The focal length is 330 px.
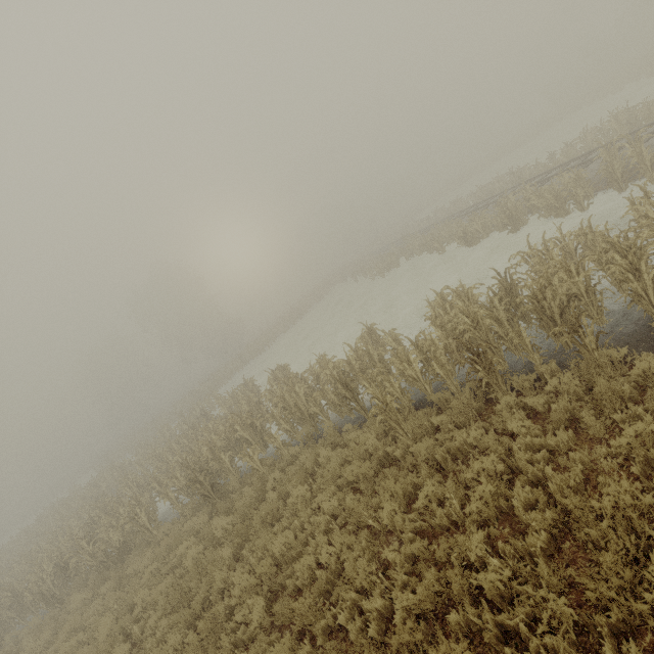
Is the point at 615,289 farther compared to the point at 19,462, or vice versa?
the point at 19,462

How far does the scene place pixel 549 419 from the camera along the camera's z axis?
5.57m

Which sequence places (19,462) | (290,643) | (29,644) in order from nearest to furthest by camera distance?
(290,643) < (29,644) < (19,462)

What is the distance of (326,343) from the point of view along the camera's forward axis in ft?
78.1

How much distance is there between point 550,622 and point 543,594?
1.82 ft

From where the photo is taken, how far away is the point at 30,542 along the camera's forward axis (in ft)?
79.3

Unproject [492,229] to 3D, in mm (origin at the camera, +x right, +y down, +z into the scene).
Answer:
(9778, -5782, 19375)

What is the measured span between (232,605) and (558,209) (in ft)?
58.9

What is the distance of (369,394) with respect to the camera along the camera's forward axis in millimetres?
11859

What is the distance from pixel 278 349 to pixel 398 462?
28022mm

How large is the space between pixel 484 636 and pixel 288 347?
28.8 m

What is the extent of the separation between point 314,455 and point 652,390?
7.59 meters

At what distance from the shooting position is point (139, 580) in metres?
10.5

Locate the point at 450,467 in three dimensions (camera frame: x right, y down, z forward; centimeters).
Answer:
(243, 277, 646)

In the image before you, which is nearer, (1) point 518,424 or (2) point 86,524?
(1) point 518,424

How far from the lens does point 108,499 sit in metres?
16.5

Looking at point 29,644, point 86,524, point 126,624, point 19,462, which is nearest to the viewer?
point 126,624

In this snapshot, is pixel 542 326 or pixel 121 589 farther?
pixel 121 589

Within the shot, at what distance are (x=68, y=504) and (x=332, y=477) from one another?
1038 inches

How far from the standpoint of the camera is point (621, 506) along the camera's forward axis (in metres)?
3.84

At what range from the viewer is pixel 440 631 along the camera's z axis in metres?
4.16
